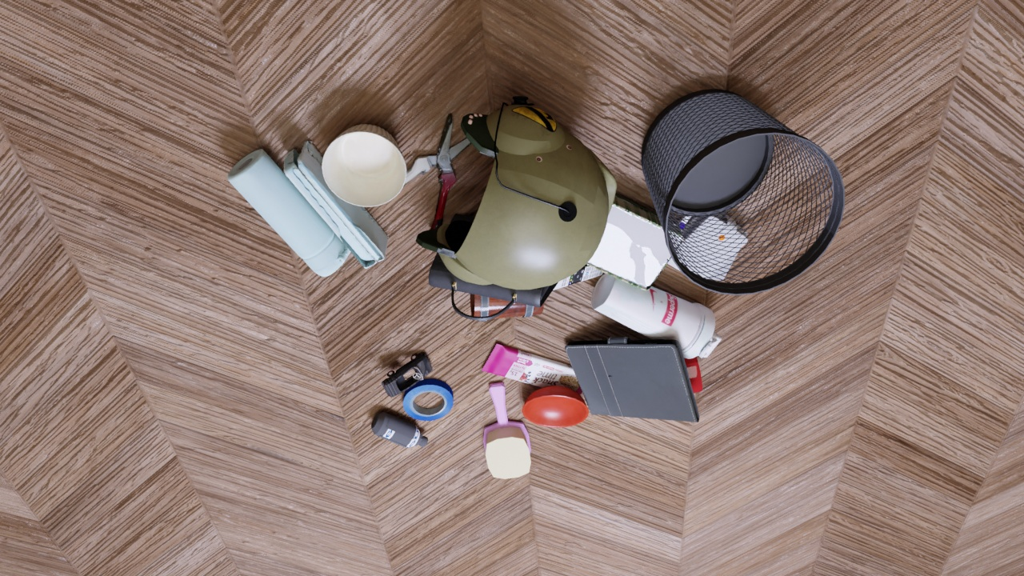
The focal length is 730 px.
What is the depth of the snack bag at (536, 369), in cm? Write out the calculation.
Endpoints: (486, 359), (579, 387)
Real size ≈ 17.6 cm
Size in pixels = sqrt((579 - 486)^2 + (387 - 359)^2) = 97 px
Depth = focal length * real size / size in pixels = 730 * 17.6 / 97 = 132.5 cm
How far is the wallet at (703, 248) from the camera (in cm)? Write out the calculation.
Endpoints: (674, 225), (733, 262)
Real size ≈ 11.2 cm
Size in pixels = sqrt((733 - 674)^2 + (262 - 225)^2) = 70 px
Depth = focal length * real size / size in pixels = 730 * 11.2 / 70 = 116.8 cm
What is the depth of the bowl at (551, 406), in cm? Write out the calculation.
Endpoints: (522, 408), (589, 410)
Real size ≈ 12.3 cm
Size in pixels = sqrt((589 - 522)^2 + (410 - 408)^2) = 67 px
Depth = focal length * real size / size in pixels = 730 * 12.3 / 67 = 134.0 cm
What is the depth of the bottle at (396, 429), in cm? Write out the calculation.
Endpoints: (372, 420), (427, 441)
Real size ≈ 11.1 cm
Size in pixels = sqrt((427 - 372)^2 + (441 - 420)^2) = 59 px
Depth = focal length * real size / size in pixels = 730 * 11.1 / 59 = 137.3 cm
